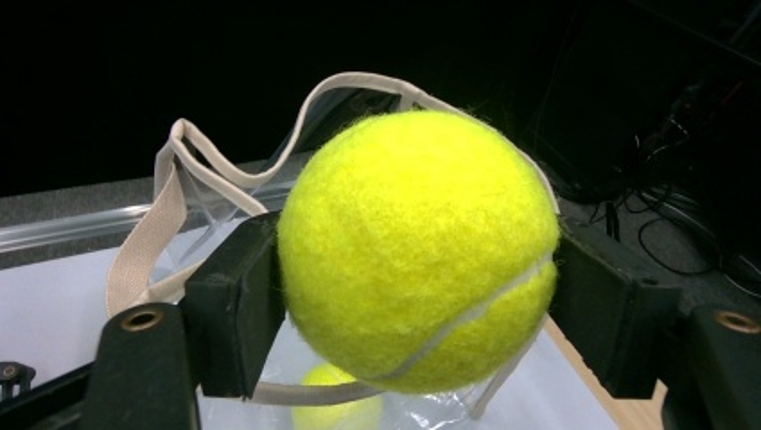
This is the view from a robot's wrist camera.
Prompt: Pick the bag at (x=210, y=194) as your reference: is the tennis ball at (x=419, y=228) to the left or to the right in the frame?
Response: right

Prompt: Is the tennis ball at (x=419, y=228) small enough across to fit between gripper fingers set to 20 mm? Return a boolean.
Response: false

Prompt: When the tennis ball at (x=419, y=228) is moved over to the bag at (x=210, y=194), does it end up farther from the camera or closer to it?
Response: farther

